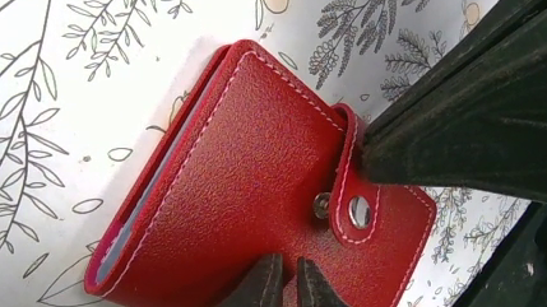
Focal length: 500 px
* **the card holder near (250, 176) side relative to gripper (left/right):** left
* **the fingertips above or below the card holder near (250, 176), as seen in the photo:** below
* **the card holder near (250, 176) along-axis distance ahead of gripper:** 12 mm
